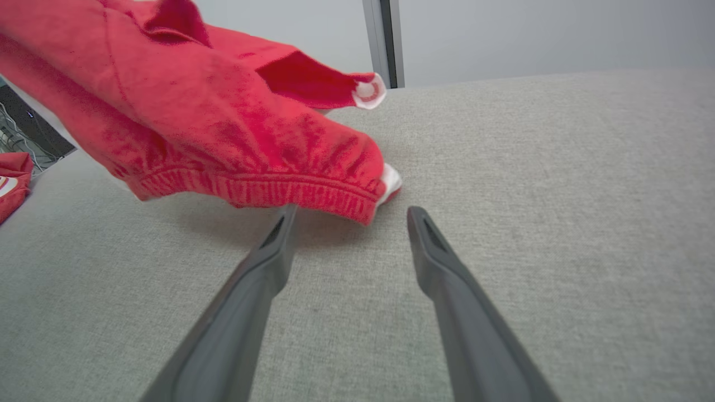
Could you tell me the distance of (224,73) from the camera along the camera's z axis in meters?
0.132

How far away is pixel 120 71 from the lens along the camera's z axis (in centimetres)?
11.7

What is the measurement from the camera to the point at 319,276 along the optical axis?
16.0 cm

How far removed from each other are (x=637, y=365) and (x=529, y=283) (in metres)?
0.048

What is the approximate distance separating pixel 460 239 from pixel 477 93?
0.225 metres

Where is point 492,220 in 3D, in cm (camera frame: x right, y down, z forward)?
(8.2, 1.3, 16.3)

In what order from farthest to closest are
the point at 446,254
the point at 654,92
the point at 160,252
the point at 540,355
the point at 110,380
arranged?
the point at 654,92
the point at 160,252
the point at 110,380
the point at 540,355
the point at 446,254

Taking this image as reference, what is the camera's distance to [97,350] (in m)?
0.158

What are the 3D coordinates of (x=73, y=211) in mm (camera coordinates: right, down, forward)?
(-303, 14, 283)

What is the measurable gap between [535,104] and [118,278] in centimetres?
38.4

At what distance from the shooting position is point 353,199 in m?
0.150

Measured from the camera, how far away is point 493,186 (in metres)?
0.183

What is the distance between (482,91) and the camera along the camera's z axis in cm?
31.1

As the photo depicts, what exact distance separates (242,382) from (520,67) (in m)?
0.717

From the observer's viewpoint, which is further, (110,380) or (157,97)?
(110,380)

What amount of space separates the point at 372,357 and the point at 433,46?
641 millimetres

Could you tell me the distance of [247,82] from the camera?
0.137 meters

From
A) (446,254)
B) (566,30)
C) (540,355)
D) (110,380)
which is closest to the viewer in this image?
(446,254)

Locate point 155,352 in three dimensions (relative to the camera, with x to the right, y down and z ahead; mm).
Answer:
(-112, 87, 150)

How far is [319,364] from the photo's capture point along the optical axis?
0.417 ft

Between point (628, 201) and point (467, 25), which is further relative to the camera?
point (467, 25)

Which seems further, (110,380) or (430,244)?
(110,380)

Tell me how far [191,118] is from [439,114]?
0.227 metres
